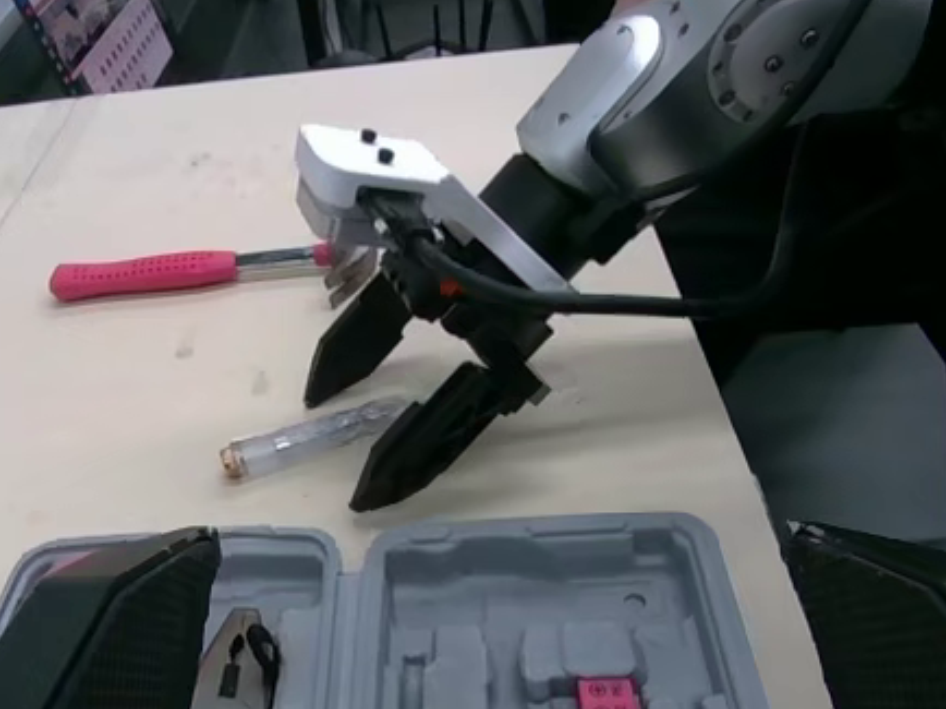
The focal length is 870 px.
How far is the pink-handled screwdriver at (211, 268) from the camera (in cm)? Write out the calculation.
True span ≈ 15.2 cm
Endpoints: (48, 285), (332, 256)
Apparent span = √((332 - 48)² + (285 - 256)²) = 285 px
Depth = focal length · true span / apparent span = 870 · 15.2 / 285 = 46.4 cm
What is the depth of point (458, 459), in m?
0.340
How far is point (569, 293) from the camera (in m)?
0.285
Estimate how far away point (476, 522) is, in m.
0.293
